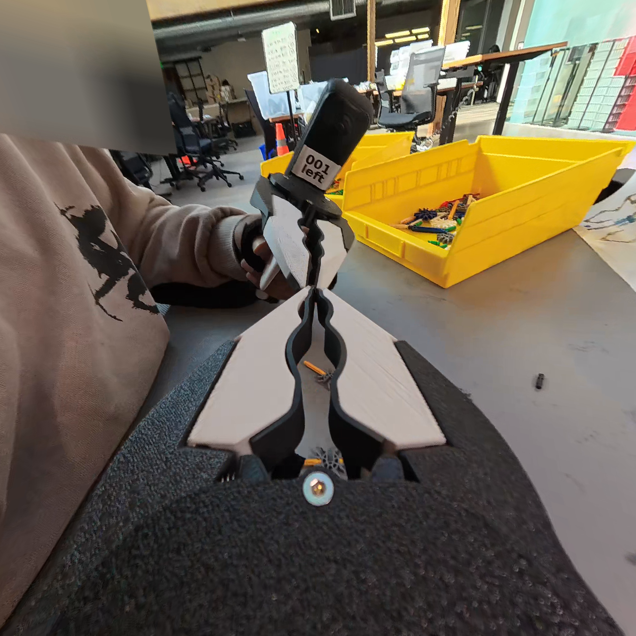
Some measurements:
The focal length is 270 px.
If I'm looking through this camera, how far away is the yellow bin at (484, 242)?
28.8 cm.
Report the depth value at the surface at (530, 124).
I'd estimate 429.6 cm.
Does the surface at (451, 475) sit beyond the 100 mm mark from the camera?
Nope
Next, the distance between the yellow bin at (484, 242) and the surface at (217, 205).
My estimate is 344.8 cm.
